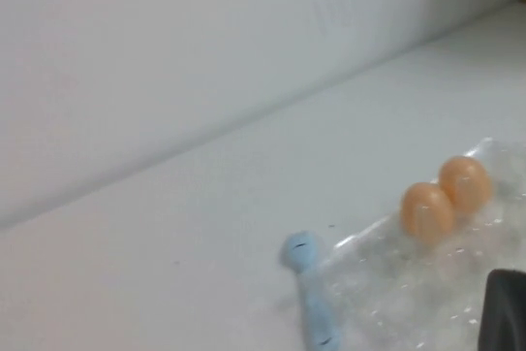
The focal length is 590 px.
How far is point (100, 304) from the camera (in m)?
0.56
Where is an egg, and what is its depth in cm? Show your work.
Position in the image: (466, 182)
Edges: (450, 159), (482, 206)
Size in the image = √((482 - 450)² + (206 - 159)²) = 57 px
Real size ≈ 5.0 cm
Depth = focal length · real size / size in the image = 590 · 5.0 / 57 = 51.8 cm
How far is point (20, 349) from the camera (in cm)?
53.7
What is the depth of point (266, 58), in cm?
79.8
